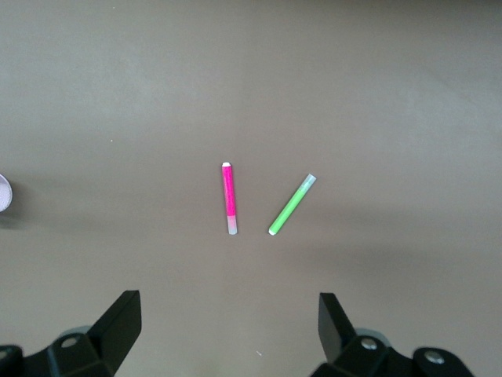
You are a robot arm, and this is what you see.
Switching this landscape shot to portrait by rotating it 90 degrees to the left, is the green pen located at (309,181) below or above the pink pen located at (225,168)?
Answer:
Above
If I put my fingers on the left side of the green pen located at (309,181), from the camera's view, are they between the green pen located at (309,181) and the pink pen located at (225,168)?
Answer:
Yes
